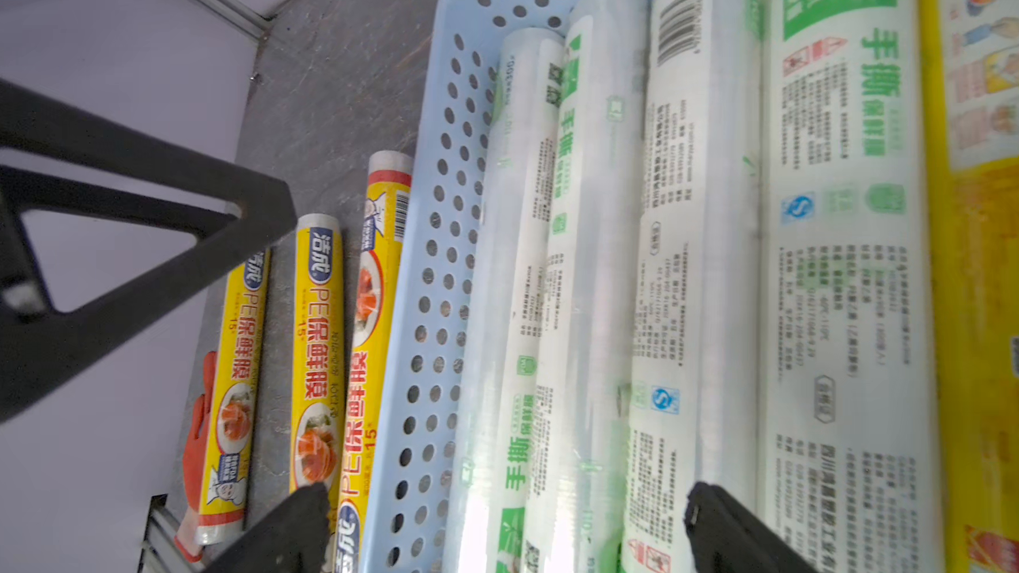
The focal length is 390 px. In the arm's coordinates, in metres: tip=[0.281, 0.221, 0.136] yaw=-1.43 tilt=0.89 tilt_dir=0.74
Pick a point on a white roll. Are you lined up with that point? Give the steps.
White roll: pixel (580, 428)
Spot straight below the gripper: (621, 464)
Error right in the picture ≈ -0.015 m
Error up in the picture ≈ 0.013 m
Picture right, in the arm's axes = (cos(yaw), sin(yaw)) = (cos(-1.43), sin(-1.43)) = (0.140, -0.990)
Picture up, in the arm's axes = (-sin(yaw), cos(yaw)) = (0.990, 0.140)
Move = error right × picture right + error up × picture up = -0.015 × (0.140, -0.990) + 0.013 × (0.990, 0.140) = (0.011, 0.017) m
Target = tip + move = (0.281, 0.221) + (0.011, 0.017) = (0.292, 0.238) m
Length of the move = √(0.011² + 0.017²) = 0.02025 m
Lined up (within 0.02 m)? 0.02025 ≥ 0.02, so no
